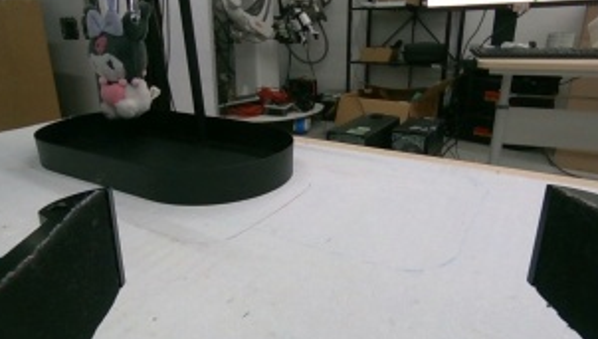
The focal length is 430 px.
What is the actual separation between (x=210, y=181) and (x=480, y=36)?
2.938m

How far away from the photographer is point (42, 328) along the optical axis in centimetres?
6.3

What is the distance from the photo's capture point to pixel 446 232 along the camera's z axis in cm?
28.8

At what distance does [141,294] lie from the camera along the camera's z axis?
22.3 centimetres

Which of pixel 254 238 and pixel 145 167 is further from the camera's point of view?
pixel 145 167

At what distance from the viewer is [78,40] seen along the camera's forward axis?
2.111 m

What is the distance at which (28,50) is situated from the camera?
1.852m

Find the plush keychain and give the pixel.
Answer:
(119, 76)

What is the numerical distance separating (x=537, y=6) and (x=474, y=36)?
1.456 meters

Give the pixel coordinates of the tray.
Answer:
(165, 161)

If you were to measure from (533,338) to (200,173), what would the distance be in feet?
0.764

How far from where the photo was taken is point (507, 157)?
8.123 ft

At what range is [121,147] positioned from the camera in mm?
482

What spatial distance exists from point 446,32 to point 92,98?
2.158 m

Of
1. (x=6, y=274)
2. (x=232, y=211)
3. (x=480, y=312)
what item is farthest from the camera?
(x=232, y=211)

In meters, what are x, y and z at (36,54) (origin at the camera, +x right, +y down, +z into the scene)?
(-1.173, -0.513, 1.878)

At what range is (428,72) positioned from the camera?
9.947 ft

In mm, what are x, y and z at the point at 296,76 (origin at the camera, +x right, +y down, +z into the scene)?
(-31, -771, 3614)

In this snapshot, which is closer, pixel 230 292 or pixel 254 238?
pixel 230 292
